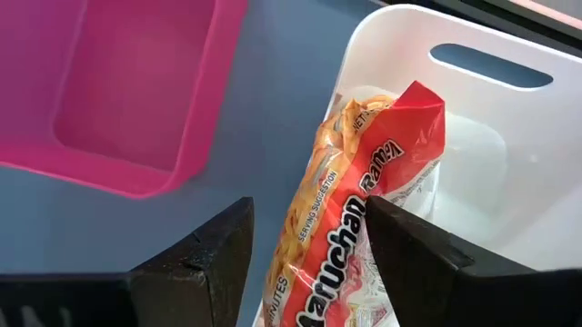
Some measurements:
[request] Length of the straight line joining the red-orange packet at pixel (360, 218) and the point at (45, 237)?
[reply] Taking depth into account, the red-orange packet at pixel (360, 218) and the point at (45, 237) are 21.5 cm apart.
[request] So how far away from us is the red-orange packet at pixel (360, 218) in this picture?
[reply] The depth of the red-orange packet at pixel (360, 218) is 10.1 cm.
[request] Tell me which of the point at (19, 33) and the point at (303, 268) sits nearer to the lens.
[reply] In the depth comparison of the point at (19, 33) and the point at (303, 268), the closer one is the point at (303, 268).
